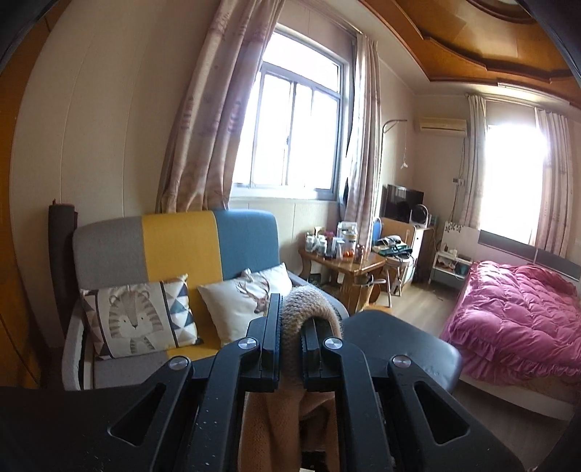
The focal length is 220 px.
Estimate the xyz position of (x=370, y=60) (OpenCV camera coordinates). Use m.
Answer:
(0.789, -1.740, 1.474)

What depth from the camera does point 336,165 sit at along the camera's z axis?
1913 millimetres

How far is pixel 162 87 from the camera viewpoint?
2.771 ft

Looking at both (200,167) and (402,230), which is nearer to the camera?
(200,167)

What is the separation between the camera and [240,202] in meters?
1.401

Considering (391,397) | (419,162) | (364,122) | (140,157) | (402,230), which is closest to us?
(391,397)

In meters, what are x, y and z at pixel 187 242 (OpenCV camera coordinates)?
(-0.466, -0.011, 0.989)

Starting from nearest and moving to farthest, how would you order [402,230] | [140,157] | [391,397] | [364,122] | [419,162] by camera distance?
[391,397]
[140,157]
[364,122]
[402,230]
[419,162]

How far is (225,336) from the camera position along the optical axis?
0.920 m

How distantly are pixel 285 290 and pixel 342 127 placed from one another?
5.038 ft

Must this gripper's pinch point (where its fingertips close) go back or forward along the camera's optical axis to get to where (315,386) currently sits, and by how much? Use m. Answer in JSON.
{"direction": "back", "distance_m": 0.061}

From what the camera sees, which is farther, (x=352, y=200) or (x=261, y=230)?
(x=352, y=200)

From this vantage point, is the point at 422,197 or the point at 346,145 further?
the point at 422,197

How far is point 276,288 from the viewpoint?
3.777 feet

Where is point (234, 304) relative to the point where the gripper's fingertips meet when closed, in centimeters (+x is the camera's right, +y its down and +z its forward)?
(-23.5, 23.7, 85.0)

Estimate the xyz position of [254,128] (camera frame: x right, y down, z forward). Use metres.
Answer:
(-0.215, -0.775, 1.350)

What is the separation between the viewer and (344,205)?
1911 mm

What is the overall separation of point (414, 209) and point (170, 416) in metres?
2.939

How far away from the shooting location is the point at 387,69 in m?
1.923

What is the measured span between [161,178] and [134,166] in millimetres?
173

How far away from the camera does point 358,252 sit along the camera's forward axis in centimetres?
154.7

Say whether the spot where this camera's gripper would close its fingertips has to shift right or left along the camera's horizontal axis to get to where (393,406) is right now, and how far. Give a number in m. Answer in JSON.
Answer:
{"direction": "right", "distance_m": 0.034}

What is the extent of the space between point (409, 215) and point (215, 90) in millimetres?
2501

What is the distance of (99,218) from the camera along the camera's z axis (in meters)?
0.856

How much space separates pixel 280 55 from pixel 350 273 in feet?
5.504

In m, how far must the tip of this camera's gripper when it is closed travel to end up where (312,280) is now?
1.692

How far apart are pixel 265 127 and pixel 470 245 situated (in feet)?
9.213
